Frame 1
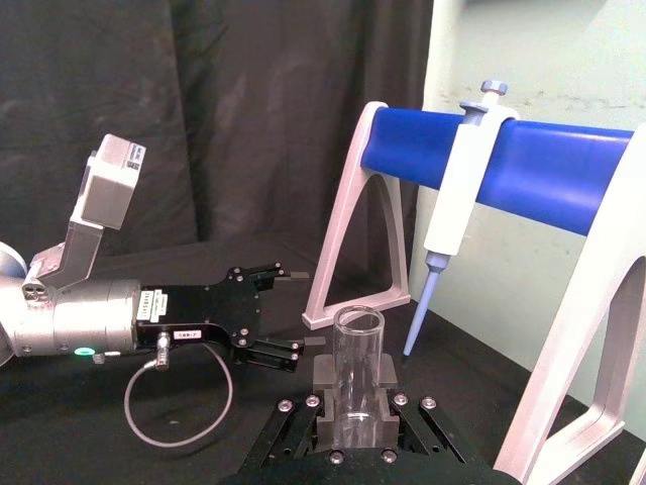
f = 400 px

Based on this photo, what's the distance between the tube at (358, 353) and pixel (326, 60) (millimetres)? The actual distance between the tube at (358, 353) and pixel (326, 60) is close to 709 mm.
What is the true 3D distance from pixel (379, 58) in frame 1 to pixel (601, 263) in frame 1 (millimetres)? Pixel (379, 58) in frame 1 and pixel (601, 263) in frame 1 are 638 mm apart.
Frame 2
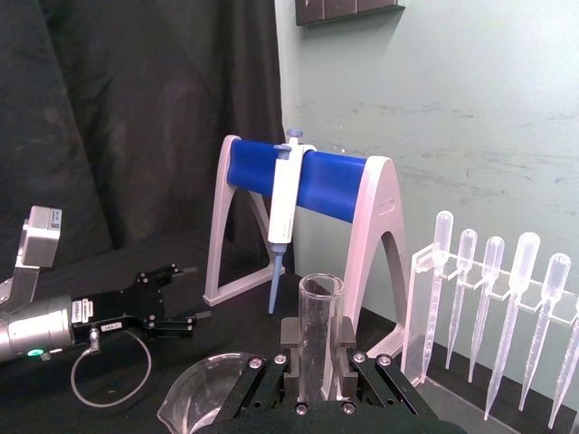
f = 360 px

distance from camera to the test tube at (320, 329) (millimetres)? The depth of the test tube at (320, 329) is 142 mm.
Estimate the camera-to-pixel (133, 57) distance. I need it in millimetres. Seen from the camera, pixel (133, 57) lies at a depth of 733 mm.
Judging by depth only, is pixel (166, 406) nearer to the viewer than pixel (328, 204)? Yep
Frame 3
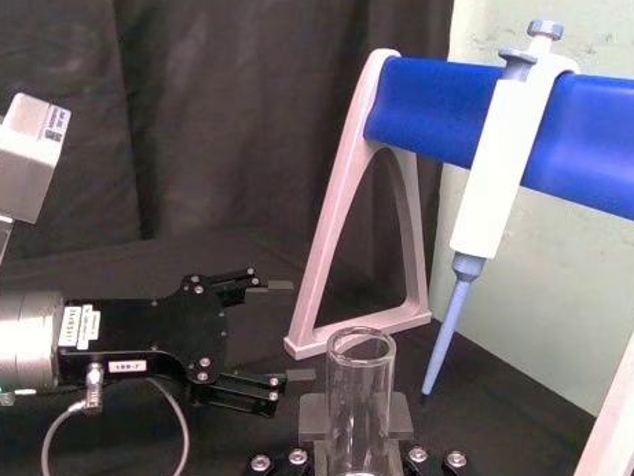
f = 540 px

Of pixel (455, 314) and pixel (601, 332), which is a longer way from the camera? Between pixel (601, 332) and pixel (455, 314), the one that lies farther from the camera is pixel (601, 332).
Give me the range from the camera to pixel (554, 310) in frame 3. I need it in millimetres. Looking through the camera, pixel (554, 310) in frame 3 is about 796 mm away.
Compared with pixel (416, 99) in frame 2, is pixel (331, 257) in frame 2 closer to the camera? Nope
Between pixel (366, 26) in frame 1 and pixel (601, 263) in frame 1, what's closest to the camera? Measured from the camera, the closer of pixel (366, 26) in frame 1 and pixel (601, 263) in frame 1 is pixel (601, 263) in frame 1.
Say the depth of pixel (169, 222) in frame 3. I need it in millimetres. From where the picture was taken, pixel (169, 222) in frame 3 is about 771 mm away.
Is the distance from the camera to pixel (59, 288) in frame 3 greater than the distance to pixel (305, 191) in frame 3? Nope
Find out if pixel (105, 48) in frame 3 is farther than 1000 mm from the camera Nope
